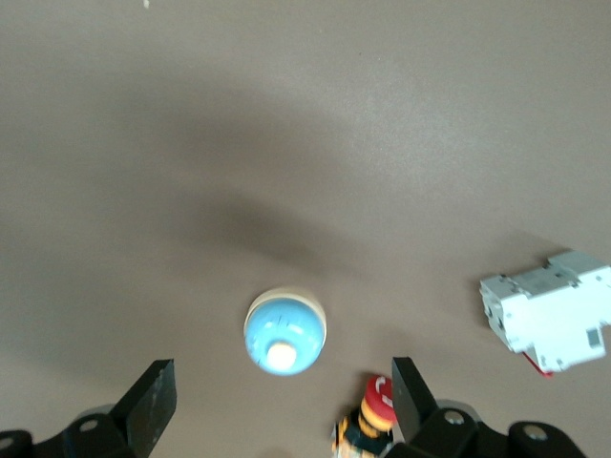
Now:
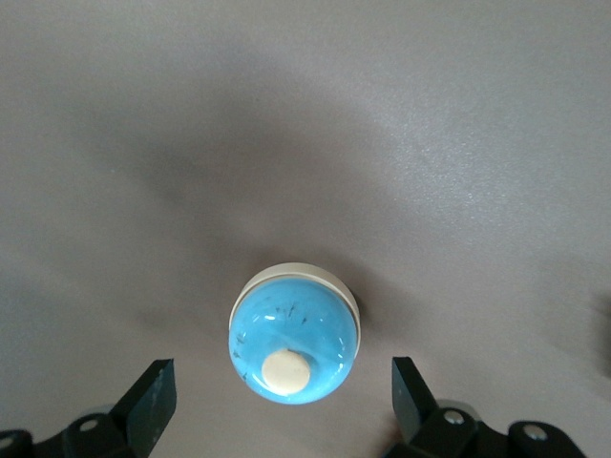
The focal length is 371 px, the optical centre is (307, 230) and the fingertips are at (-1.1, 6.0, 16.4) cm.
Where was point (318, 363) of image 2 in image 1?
[300, 349]
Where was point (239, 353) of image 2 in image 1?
[252, 349]
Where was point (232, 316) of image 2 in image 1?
[245, 325]
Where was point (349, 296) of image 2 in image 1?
[318, 305]
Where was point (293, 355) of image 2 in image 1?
[285, 347]
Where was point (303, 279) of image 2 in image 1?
[287, 298]
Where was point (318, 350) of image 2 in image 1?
[299, 341]
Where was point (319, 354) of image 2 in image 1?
[300, 344]
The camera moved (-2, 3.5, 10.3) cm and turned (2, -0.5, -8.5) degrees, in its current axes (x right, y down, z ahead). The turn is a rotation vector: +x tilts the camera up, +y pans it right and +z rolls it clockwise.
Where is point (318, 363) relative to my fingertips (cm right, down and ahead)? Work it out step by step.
Same point in image 1: (300, 349)
Lens distortion: small
Without the rotation = (300, 349) rotated by (-2, 0.5, 8.5) degrees = (284, 361)
Parallax in x = 284 − 318 = -34 px
Pixels from centre = 284 − 307 = -23 px
Depth = (focal length × move right − pixels from centre × move ahead) ÷ parallax = (371 × (-2) − (-23) × 10.3) ÷ (-34) = (-742 − (-236.9)) ÷ (-34) = -505.1 ÷ (-34) = 14.9 cm
Right of the camera = (x − centre x) × depth ÷ focal length = (318 − 307) × 14.9 ÷ 371 = 0.4 cm
Down from the camera = (y − centre y) × depth ÷ focal length = (363 − 230) × 14.9 ÷ 371 = 5.3 cm
Offset = (right, down, depth) − fingertips = (0.4, 5.3, 14.9) − (-1.1, 6.0, 16.4) = (1.5, -0.7, -1.5) cm
Between the fingers? yes
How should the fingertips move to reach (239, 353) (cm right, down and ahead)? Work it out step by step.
Same point in image 1: (252, 349)
Lens distortion: small
Without the rotation = (252, 349) rotated by (-2, 0.5, 8.5) degrees = (237, 354)
Parallax in x = 237 − 239 = -2 px, too small to triangulate
Depth by eye ≈ 15.6 cm
Right of the camera = (x − centre x) × depth ÷ focal length = (239 − 307) × 15.6 ÷ 371 = -2.9 cm
Down from the camera = (y − centre y) × depth ÷ focal length = (353 − 230) × 15.6 ÷ 371 = 5.2 cm
Offset = (right, down, depth) − fingertips = (-2.9, 5.2, 15.6) − (-1.1, 6.0, 16.4) = (-1.8, -0.8, -0.8) cm
Between the fingers? yes
